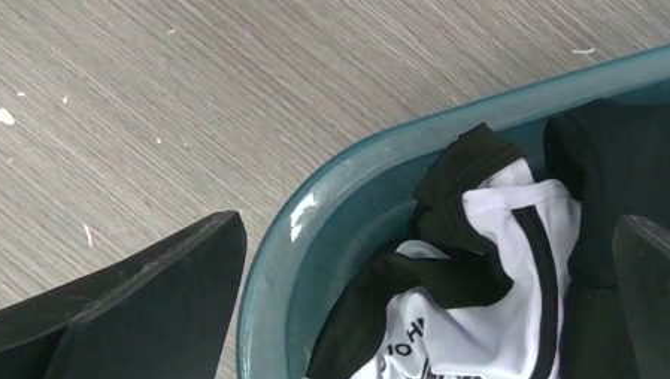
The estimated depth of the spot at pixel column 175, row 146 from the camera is 0.307 m.
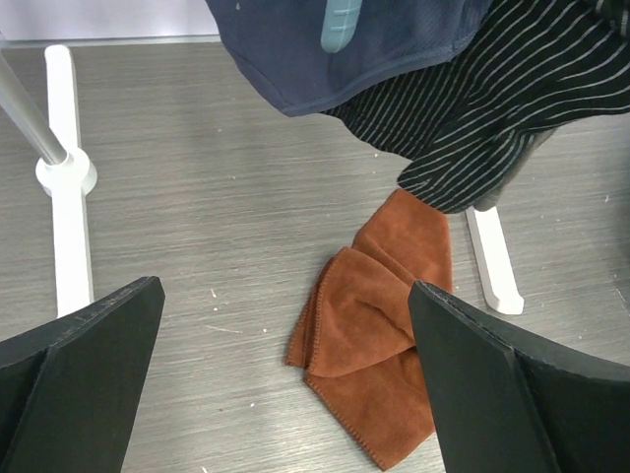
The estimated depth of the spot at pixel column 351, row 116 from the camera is 0.297 m.
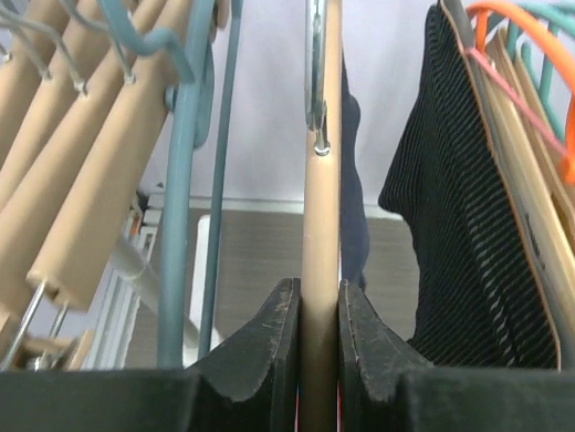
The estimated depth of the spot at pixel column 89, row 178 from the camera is 0.184 m.
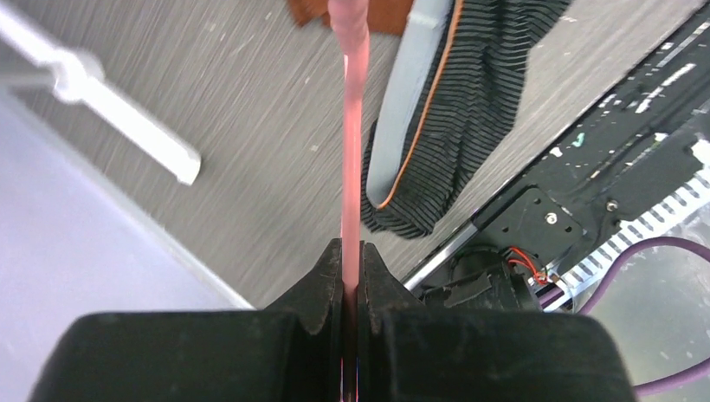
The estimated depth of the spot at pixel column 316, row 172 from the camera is 0.409 m.
